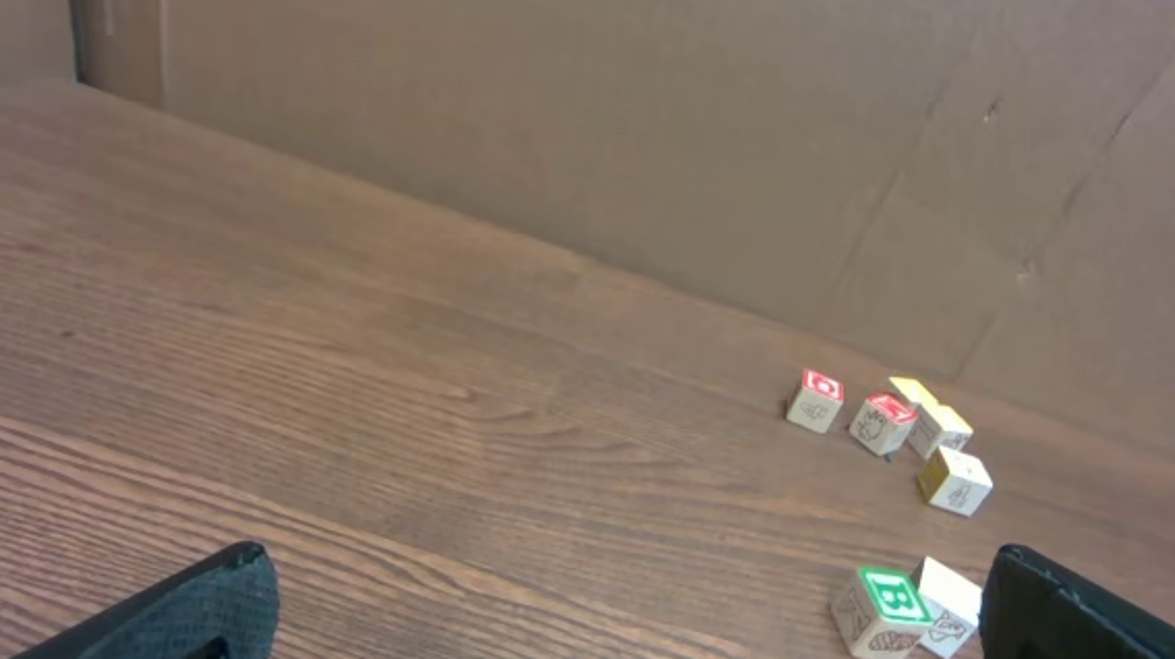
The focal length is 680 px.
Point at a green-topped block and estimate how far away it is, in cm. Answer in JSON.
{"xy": [887, 606], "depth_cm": 31.1}
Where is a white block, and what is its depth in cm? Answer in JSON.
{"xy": [948, 604], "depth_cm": 32.5}
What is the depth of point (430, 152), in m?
0.61
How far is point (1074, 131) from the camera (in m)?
0.53
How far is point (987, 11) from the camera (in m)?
0.50
